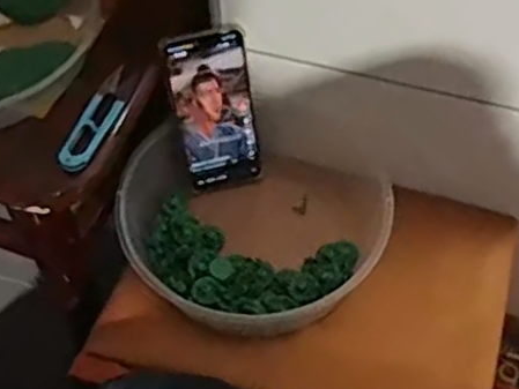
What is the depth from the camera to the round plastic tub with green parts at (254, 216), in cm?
70.6
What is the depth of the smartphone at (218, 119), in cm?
71.8
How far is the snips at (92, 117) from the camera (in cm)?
61.9
